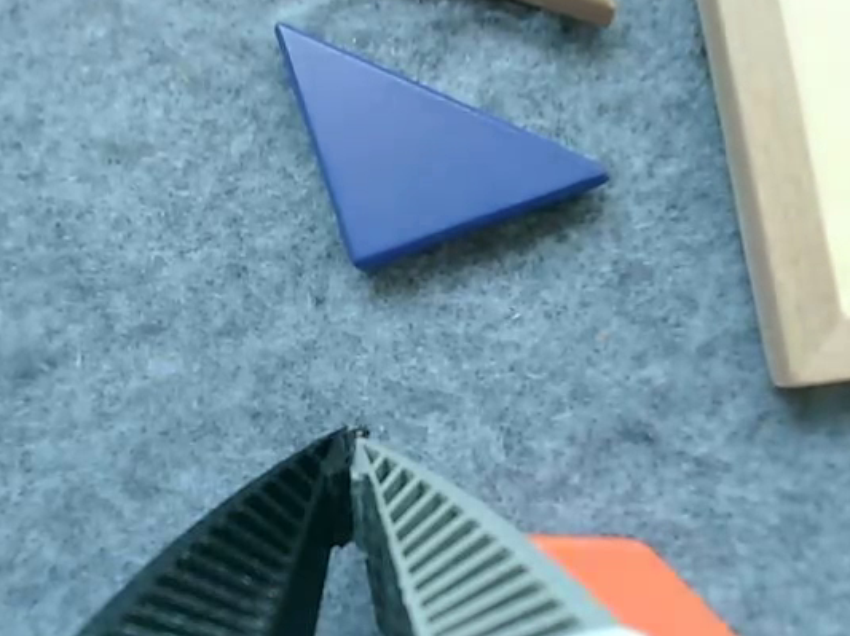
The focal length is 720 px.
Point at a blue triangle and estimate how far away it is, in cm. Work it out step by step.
Pixel: (423, 168)
Edge pixels: (369, 268), (444, 96)
Span in the image = √((444 − 369)² + (268 − 96)²) = 188 px
Real span ≈ 3.2 cm
Depth = focal length × real span / span in the image = 720 × 3.2 / 188 = 12.3 cm
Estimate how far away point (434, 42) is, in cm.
13.5
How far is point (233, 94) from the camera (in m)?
0.139
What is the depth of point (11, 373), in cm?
14.1
